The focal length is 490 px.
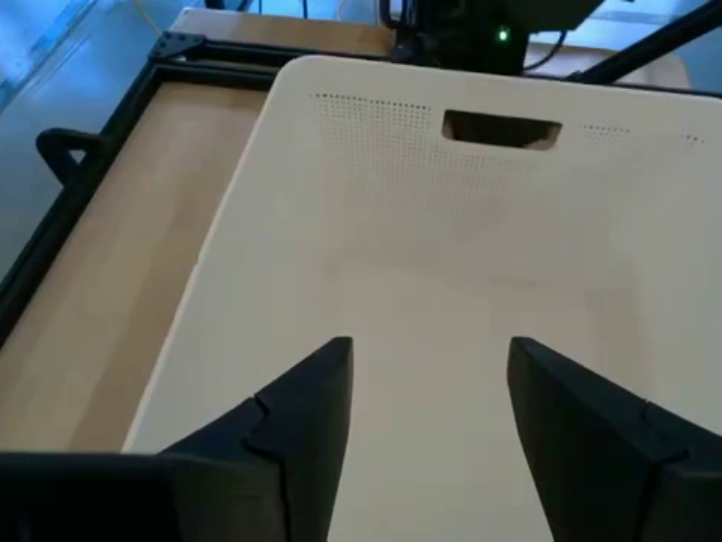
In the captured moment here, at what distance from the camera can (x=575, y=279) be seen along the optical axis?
0.42m

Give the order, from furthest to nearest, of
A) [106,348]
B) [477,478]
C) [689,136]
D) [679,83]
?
1. [679,83]
2. [106,348]
3. [477,478]
4. [689,136]

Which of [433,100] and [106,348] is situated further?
[106,348]

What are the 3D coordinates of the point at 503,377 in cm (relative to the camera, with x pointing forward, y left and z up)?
(41.7, -12.3, -9.2)

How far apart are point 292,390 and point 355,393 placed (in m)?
0.34

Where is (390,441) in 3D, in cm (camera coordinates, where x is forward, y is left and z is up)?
(38.5, -2.3, -13.6)

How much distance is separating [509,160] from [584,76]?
31.4cm

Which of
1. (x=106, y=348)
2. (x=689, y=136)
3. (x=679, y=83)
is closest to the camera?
(x=689, y=136)

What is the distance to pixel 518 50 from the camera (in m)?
0.37

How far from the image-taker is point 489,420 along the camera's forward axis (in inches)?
15.58

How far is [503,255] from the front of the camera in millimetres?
414

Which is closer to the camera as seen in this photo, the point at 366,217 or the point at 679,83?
the point at 366,217

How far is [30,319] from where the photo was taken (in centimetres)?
45.6

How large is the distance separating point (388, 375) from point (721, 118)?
292 millimetres

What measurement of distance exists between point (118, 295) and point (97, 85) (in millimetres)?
1996

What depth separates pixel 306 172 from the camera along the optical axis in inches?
13.72

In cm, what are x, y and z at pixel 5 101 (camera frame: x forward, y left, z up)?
(200.1, 144.7, 68.9)

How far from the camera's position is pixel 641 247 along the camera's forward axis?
0.36 metres

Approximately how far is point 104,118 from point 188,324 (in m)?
2.08

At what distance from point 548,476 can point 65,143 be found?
0.62 meters

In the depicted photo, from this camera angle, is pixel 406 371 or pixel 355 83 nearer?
pixel 355 83

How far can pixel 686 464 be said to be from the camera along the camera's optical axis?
0.05 meters

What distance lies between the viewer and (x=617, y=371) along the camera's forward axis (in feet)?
1.32
